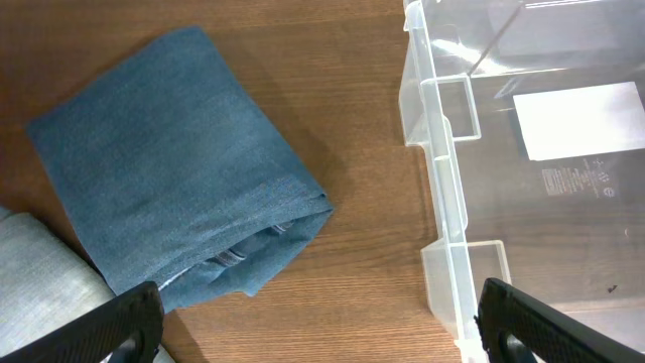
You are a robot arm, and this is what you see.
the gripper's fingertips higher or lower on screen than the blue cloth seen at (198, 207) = Lower
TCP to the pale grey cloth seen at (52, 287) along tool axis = 5.6 in
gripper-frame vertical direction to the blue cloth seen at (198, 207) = Down
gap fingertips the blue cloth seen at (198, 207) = 8.0 in
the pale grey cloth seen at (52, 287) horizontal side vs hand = Left
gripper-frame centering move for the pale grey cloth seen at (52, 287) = 9.3 in to the left and 5.3 in down
